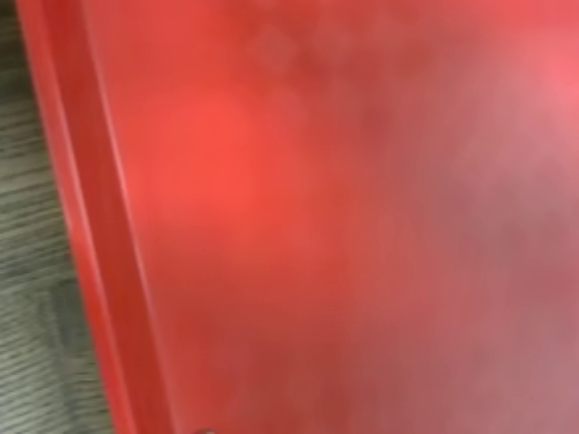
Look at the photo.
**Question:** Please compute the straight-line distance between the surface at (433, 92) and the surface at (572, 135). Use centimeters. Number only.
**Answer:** 5.6

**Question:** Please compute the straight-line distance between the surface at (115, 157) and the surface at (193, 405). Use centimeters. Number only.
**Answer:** 7.1

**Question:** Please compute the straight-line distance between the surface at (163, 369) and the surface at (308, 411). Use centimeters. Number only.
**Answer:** 4.6

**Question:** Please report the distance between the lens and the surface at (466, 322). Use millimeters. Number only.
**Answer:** 206

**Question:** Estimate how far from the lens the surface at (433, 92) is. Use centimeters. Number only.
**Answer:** 19.6

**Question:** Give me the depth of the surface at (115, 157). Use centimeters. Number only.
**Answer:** 16.7

